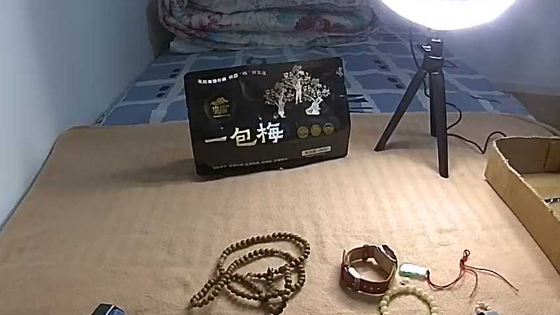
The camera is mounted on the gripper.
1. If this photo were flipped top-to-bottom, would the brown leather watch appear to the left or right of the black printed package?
right
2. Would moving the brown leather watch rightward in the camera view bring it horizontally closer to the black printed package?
no
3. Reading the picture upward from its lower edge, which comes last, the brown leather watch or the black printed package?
the black printed package
